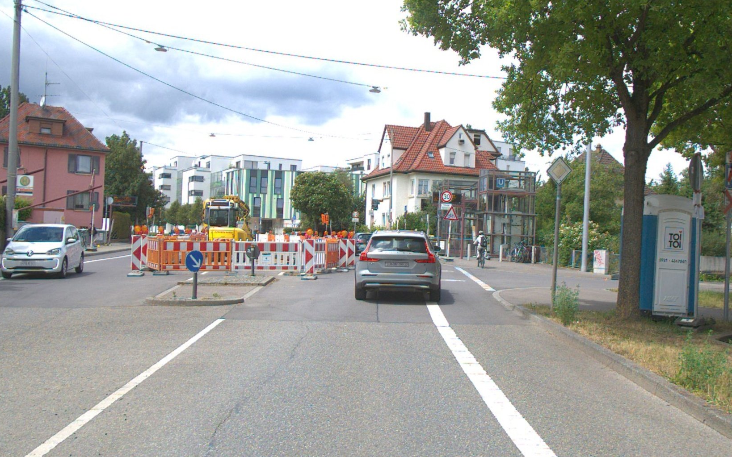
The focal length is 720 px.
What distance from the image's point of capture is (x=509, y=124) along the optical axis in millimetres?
15074

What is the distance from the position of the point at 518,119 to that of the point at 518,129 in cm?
21

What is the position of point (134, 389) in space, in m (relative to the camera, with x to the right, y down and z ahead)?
(-2.14, 1.42, 6.69)

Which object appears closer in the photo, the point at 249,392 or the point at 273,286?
the point at 249,392

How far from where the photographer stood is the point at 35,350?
896 centimetres

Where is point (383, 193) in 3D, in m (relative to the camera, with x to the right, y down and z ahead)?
(1.85, -3.49, 76.40)

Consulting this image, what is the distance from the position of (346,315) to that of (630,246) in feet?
16.6

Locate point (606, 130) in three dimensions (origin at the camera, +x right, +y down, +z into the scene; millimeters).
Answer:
(4426, -1714, 13227)

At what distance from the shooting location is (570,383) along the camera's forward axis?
7365mm

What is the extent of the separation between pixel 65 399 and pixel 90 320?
5.83 m

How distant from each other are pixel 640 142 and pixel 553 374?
20.2 feet

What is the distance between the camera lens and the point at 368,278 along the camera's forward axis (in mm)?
14572

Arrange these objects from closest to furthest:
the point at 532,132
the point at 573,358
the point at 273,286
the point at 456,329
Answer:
1. the point at 573,358
2. the point at 456,329
3. the point at 532,132
4. the point at 273,286

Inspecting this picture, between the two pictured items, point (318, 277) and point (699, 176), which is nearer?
point (699, 176)

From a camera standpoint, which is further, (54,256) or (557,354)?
(54,256)

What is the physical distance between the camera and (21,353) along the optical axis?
8740 millimetres

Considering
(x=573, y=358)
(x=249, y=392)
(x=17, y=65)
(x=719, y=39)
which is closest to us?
(x=249, y=392)

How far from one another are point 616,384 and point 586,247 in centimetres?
2907

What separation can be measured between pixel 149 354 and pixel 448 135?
67.1 meters

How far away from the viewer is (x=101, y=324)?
37.1ft

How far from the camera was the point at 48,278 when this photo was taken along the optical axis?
20.5 metres

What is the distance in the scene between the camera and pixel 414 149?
2950 inches

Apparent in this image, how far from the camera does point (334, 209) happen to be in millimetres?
73548
